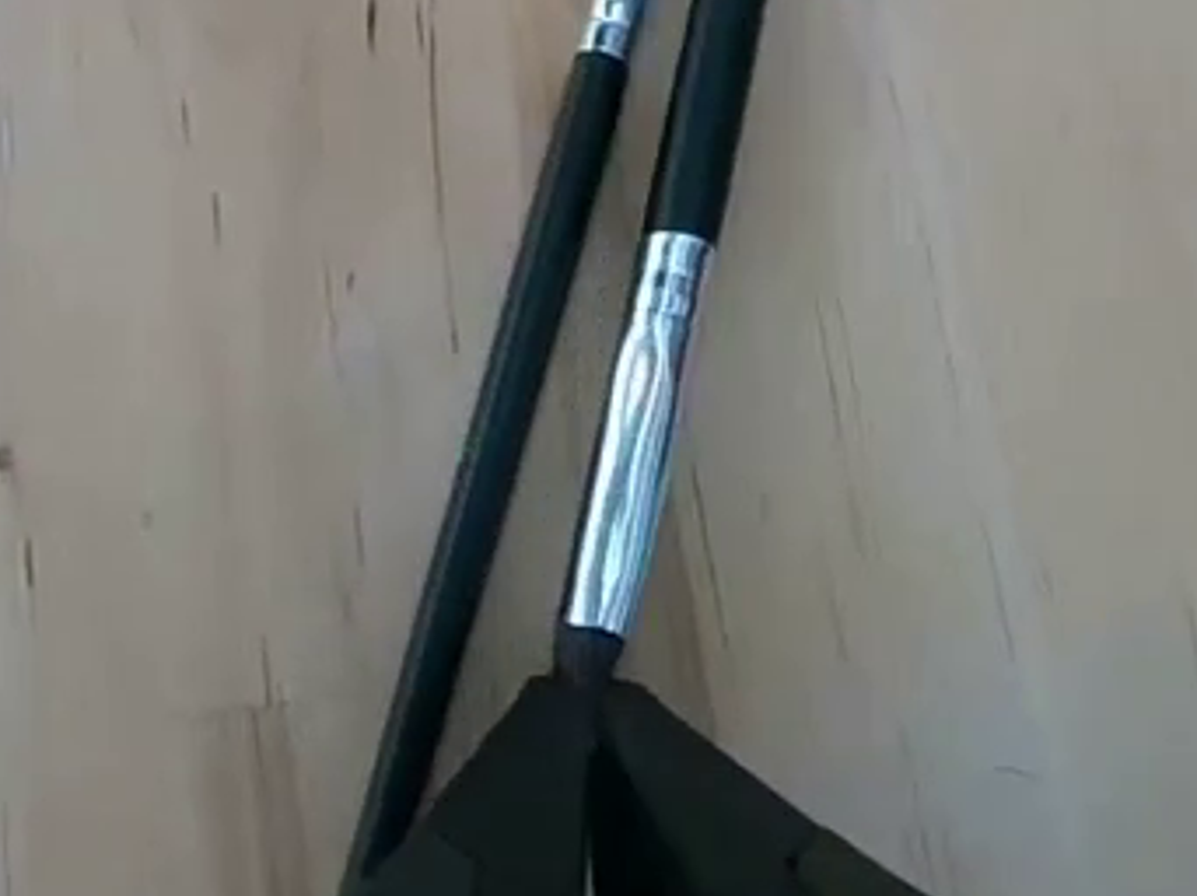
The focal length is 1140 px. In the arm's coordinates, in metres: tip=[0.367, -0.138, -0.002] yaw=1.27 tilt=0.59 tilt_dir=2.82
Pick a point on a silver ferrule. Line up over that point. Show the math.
Silver ferrule: pixel (610, 568)
Where the gripper would land: (602, 741)
Error right in the picture ≈ -0.001 m
Error up in the picture ≈ 0.013 m
Picture right, in the arm's axes = (cos(yaw), sin(yaw)) = (cos(1.27), sin(1.27)) = (0.296, 0.955)
Picture up, in the arm's axes = (-sin(yaw), cos(yaw)) = (-0.955, 0.296)
Move = error right * picture right + error up * picture up = -0.001 * (0.296, 0.955) + 0.013 * (-0.955, 0.296) = (-0.013, 0.003) m
Goal = tip + move = (0.367, -0.138) + (-0.013, 0.003) = (0.354, -0.135) m
Distance to move = sqrt((-0.013)^2 + 0.003^2) = 0.013 m
Lined up before the move (within 0.02 m)? 0.013 < 0.02, so yes
